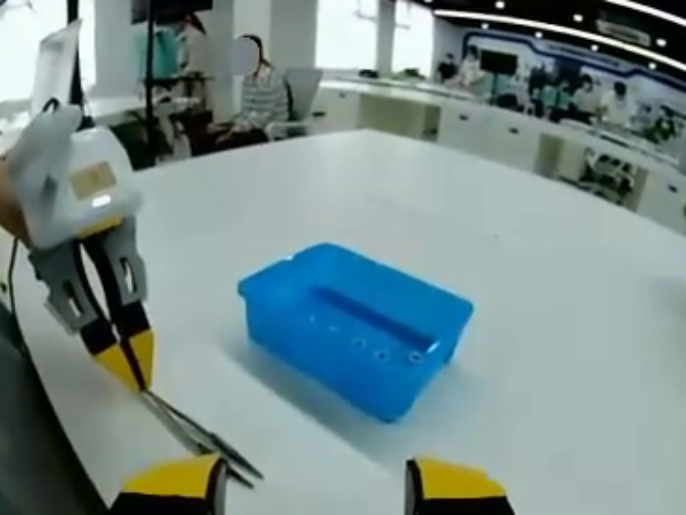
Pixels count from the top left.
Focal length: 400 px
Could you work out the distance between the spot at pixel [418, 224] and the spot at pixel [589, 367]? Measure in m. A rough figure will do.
Approximately 0.34 m.
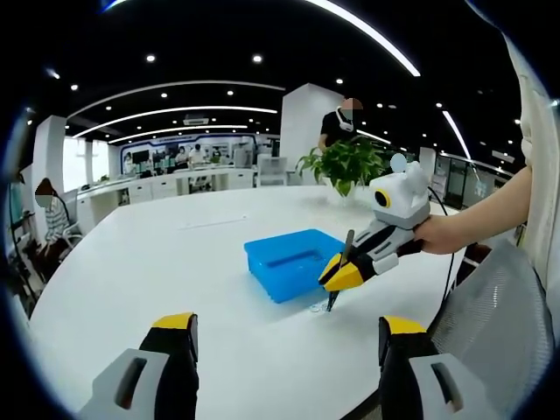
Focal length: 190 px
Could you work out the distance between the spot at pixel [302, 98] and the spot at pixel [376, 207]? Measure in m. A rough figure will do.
Approximately 3.72 m.
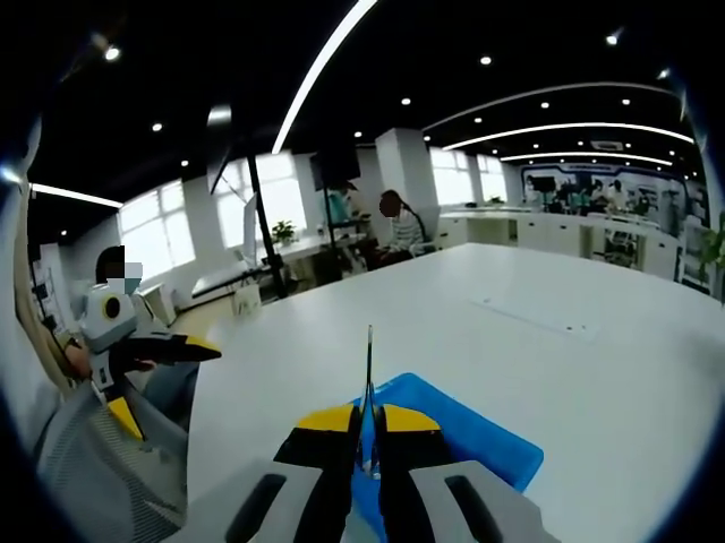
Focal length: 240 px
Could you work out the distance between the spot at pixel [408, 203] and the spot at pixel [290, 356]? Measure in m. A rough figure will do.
Approximately 3.92 m.
